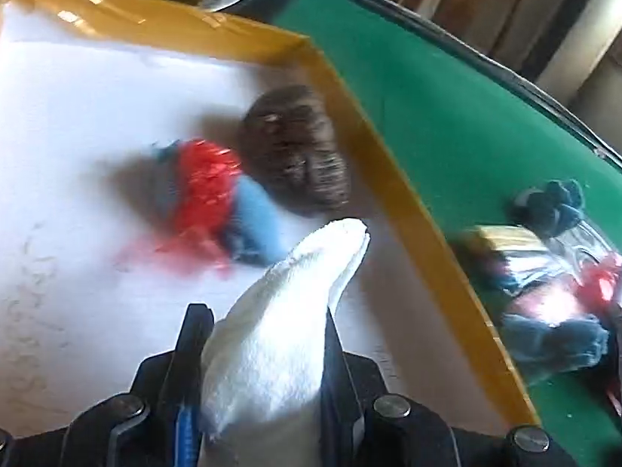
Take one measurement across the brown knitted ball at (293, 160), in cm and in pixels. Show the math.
True span: about 7.3 cm
Endpoints: (270, 92), (310, 210)
Span in the image = sqrt((310 - 270)^2 + (210 - 92)^2) = 125 px
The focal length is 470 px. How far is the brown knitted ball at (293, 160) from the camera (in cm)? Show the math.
Distance from the camera = focal length * true span / span in the image = 470 * 7.3 / 125 = 27.4 cm
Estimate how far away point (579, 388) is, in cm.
25.4
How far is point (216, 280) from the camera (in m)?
0.206
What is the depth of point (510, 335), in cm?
22.5
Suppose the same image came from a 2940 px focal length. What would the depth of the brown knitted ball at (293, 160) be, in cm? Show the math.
Distance from the camera = focal length * true span / span in the image = 2940 * 7.3 / 125 = 171.7 cm
